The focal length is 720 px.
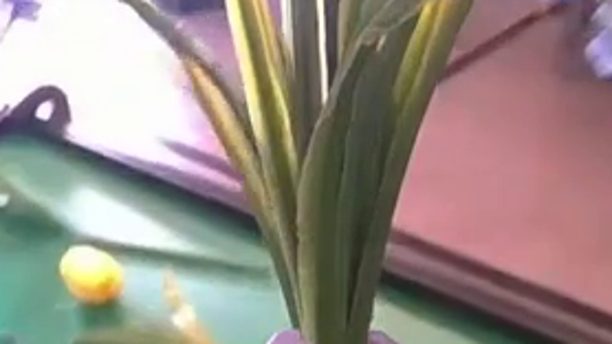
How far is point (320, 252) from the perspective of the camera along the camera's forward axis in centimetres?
9.7

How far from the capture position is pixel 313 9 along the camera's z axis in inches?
3.77

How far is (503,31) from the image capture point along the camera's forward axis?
11.340ft

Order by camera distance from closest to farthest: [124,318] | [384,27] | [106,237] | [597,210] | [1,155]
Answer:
[384,27] < [124,318] < [106,237] < [1,155] < [597,210]

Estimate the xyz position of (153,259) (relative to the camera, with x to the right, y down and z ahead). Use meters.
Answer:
(-0.121, 0.069, 0.557)

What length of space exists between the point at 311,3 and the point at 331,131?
17 millimetres

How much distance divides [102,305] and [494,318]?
0.910 ft

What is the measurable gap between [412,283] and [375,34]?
44.0cm

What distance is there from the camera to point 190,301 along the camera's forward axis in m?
0.512

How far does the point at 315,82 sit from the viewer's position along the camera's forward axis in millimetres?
97

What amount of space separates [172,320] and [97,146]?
0.887ft

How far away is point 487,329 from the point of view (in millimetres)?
486

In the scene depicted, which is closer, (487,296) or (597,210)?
(487,296)

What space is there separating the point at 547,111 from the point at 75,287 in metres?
2.456

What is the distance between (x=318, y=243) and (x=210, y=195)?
531 mm

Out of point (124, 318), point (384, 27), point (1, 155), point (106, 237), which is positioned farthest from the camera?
point (1, 155)

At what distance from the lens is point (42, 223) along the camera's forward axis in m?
0.605

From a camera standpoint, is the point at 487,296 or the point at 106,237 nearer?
the point at 487,296

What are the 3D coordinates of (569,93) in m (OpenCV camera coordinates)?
(1.006, -0.293, 2.829)

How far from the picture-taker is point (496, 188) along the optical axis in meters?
2.252

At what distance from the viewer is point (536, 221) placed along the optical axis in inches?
82.35

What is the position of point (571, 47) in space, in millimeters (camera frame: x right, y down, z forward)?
(1156, -536, 3246)
